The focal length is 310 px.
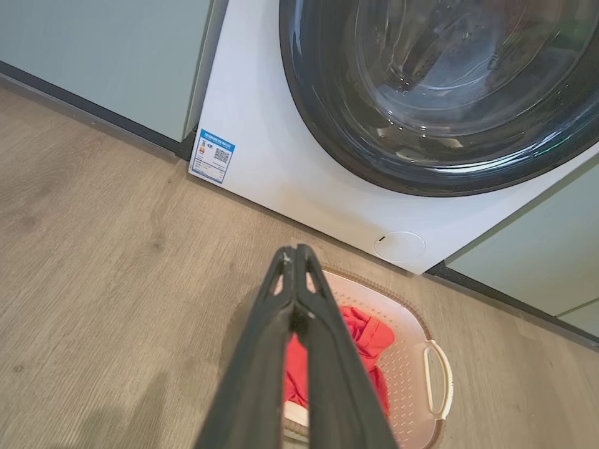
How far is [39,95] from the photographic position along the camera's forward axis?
2.087 feet

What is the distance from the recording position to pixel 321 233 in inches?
29.20

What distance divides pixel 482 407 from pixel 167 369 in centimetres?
65.0

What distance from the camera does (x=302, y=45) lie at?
1.305 ft

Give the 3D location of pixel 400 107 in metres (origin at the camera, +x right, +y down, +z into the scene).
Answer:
(0.158, -0.183, 0.468)

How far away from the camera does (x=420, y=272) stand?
0.759 m

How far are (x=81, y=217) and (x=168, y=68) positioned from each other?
29.6 cm

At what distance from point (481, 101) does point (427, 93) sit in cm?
8.1

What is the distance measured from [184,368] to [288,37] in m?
0.486

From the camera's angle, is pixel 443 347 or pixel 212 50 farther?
pixel 443 347

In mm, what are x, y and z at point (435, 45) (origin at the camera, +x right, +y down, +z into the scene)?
(189, -250, 410)

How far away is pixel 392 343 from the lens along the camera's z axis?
0.530 m

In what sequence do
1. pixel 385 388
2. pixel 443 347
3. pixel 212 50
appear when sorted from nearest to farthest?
pixel 212 50
pixel 385 388
pixel 443 347

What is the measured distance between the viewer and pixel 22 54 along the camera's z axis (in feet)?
1.688

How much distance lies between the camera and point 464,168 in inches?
18.96

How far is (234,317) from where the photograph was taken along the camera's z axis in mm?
532

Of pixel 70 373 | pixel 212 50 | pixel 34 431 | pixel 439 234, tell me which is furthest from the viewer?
pixel 439 234

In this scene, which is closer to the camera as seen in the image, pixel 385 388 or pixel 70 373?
pixel 70 373

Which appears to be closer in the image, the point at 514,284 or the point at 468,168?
the point at 468,168

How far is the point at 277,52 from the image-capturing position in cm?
42.9

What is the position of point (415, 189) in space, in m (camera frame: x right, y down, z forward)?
(0.197, -0.060, 0.517)

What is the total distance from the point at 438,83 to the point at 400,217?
0.267m

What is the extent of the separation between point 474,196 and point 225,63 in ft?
1.592
